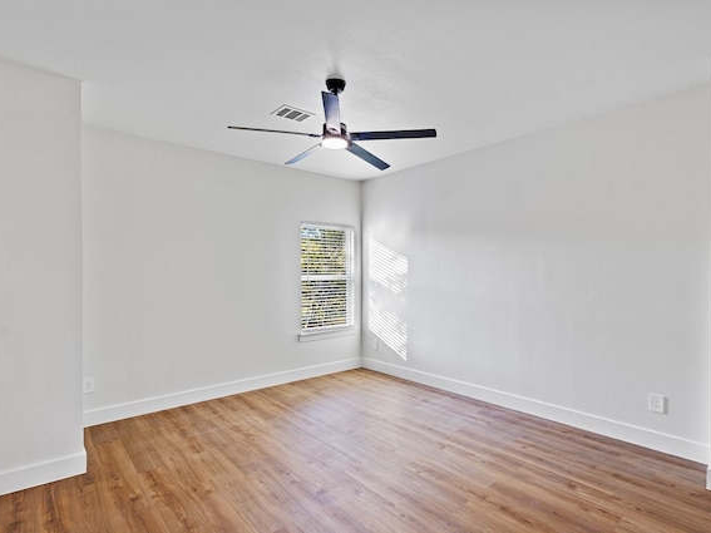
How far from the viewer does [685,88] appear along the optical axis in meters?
2.79

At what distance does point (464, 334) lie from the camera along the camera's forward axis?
14.1 feet

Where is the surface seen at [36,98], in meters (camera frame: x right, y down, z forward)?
(-2.03, -1.07, 2.67)

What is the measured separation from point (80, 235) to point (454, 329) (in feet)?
11.3

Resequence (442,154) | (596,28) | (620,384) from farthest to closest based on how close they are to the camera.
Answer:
(442,154) > (620,384) > (596,28)

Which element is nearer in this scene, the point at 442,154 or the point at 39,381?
the point at 39,381

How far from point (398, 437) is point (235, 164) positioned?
3.20 meters

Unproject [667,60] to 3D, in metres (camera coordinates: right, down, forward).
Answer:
(1.89, -1.24, 2.44)

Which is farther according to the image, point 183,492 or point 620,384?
point 620,384

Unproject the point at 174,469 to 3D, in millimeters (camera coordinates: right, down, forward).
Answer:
(-1205, 1358, 2772)

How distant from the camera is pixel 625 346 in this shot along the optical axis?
3.11 meters

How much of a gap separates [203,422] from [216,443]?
53 centimetres

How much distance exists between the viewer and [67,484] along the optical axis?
2604mm

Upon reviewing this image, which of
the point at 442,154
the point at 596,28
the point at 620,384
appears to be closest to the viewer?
the point at 596,28

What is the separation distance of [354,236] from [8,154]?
12.1 feet

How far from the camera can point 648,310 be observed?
300cm

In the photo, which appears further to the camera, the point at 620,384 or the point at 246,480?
the point at 620,384

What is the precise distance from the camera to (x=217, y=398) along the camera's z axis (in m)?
4.30

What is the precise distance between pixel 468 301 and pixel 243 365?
2.52 meters

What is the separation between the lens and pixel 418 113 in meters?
3.26

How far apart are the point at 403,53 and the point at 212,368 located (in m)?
3.48

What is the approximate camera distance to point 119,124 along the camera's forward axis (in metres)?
3.58

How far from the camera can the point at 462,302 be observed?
433 centimetres
